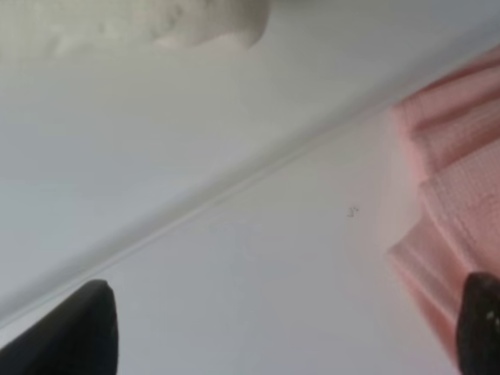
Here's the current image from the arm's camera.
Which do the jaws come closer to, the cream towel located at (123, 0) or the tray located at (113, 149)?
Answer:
Go with the cream towel.
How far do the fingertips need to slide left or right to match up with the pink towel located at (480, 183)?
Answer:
For the pink towel located at (480, 183): 80 mm right.
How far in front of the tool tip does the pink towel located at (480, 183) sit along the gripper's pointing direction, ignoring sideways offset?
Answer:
Looks like 86 mm.
